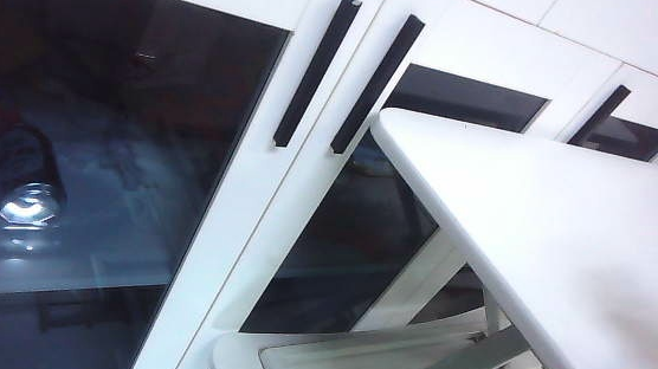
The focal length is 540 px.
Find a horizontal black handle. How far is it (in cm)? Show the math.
Location: (412, 28)
Opposite edges: (334, 150), (418, 19)
Span in the image = √((418 - 334)² + (150 - 19)²) = 156 px
Real span ≈ 14.7 cm
Distance = focal length × real span / span in the image = 540 × 14.7 / 156 = 50.9 cm
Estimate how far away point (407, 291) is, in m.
0.912
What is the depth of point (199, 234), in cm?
58.9
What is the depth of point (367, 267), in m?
0.799
